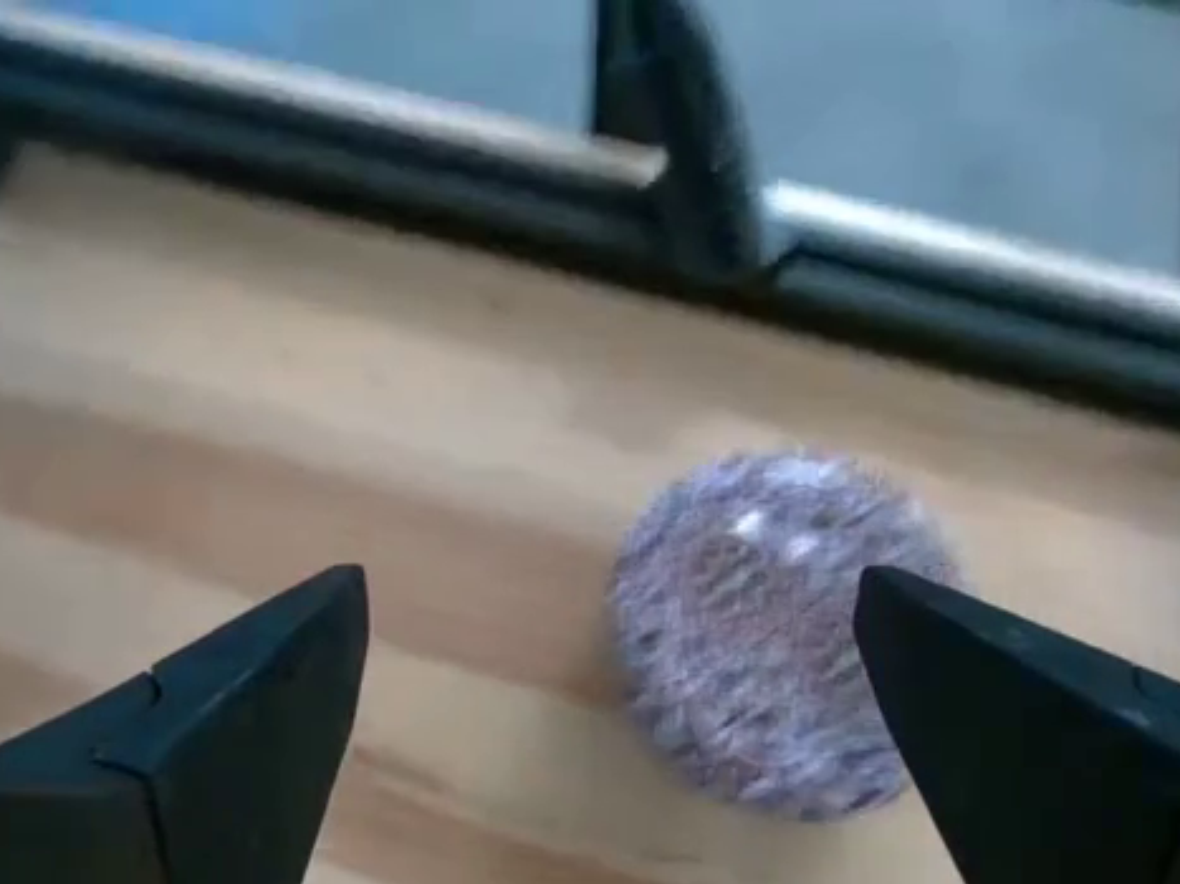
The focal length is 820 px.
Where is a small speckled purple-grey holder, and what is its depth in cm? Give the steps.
Position in the image: (782, 630)
Edges: (725, 799), (821, 456)
Apparent size = √((821 − 725)² + (799 − 456)²) = 356 px
True size ≈ 6.2 cm
Distance = focal length × true size ÷ apparent size = 820 × 6.2 ÷ 356 = 14.3 cm
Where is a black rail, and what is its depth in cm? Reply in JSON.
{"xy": [483, 165], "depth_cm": 20.3}
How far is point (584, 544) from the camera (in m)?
0.182
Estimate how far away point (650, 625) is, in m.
0.141
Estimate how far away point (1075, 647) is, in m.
0.080
